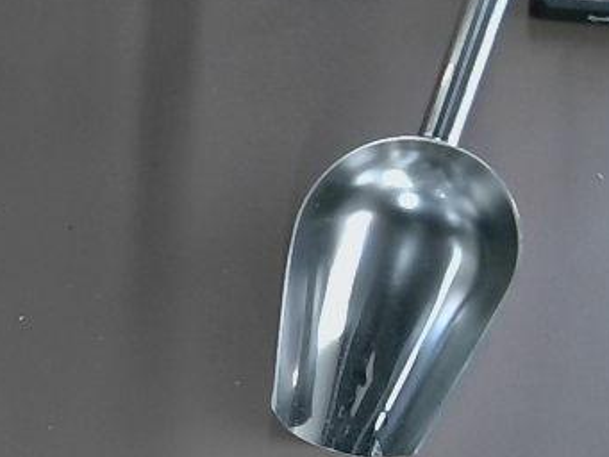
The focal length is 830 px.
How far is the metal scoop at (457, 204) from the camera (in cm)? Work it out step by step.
Physical size ≈ 7.9 cm
Opposite edges: (354, 150), (518, 236)
Size in the image = √((518 − 354)² + (236 − 150)²) = 185 px
Depth = focal length × physical size ÷ size in the image = 830 × 7.9 ÷ 185 = 35.4 cm
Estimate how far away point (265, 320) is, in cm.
39.8
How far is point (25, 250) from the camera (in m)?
0.402
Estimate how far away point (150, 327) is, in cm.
39.9
